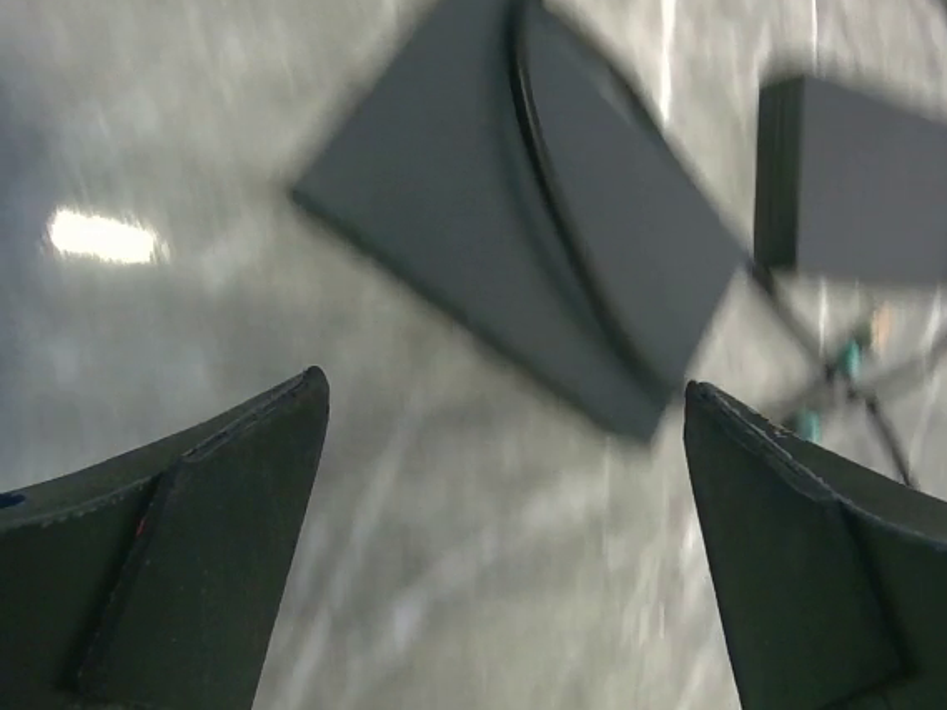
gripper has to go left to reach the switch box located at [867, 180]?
No.
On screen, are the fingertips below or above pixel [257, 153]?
In the 2D image, the fingertips are below pixel [257, 153].
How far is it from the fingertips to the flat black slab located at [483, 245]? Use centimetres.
Looks like 7.1 centimetres.
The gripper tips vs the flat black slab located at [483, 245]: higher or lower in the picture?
The gripper tips are lower in the picture.
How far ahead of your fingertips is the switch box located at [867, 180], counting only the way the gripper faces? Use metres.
About 0.170 metres along the axis.
